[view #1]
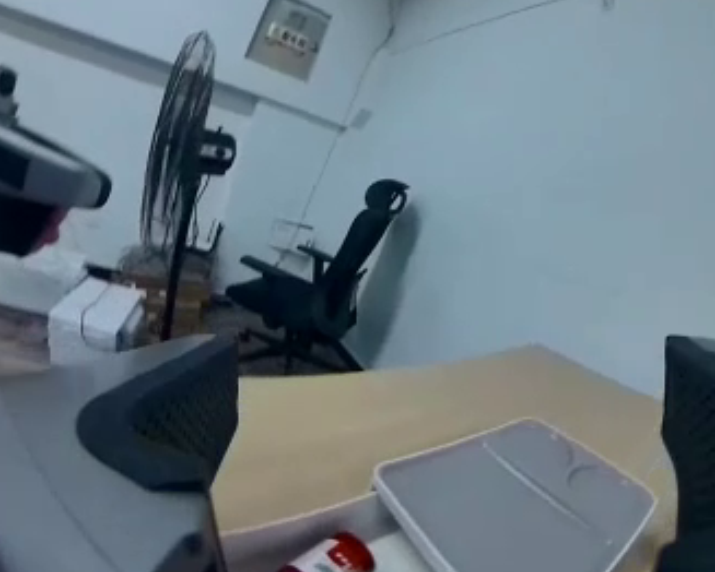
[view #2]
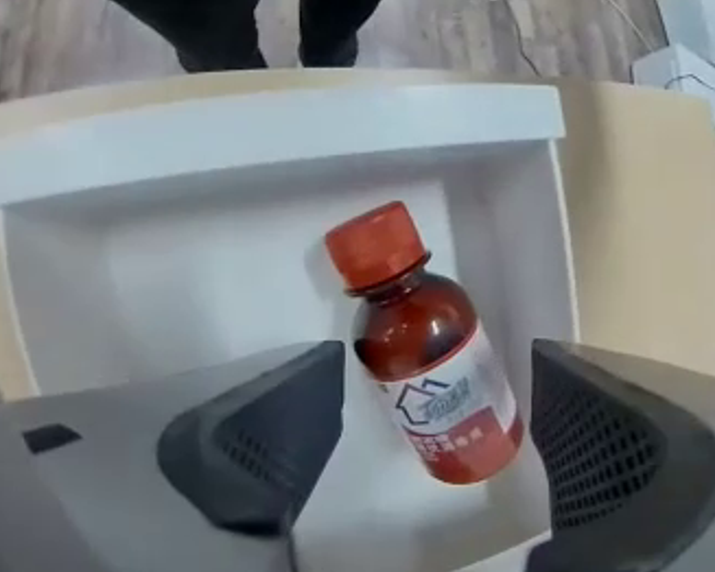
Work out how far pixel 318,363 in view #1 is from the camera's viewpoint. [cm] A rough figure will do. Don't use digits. one hundred eighty-one centimetres
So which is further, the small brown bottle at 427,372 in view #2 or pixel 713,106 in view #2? pixel 713,106 in view #2
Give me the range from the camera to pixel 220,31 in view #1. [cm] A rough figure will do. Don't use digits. one hundred sixty-three centimetres
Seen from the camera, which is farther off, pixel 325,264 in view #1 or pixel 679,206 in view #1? pixel 325,264 in view #1
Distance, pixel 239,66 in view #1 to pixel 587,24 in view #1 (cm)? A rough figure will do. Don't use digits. one hundred ninety-five centimetres
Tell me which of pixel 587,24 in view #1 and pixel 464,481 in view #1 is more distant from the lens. pixel 587,24 in view #1
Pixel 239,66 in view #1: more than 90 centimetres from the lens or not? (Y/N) Y
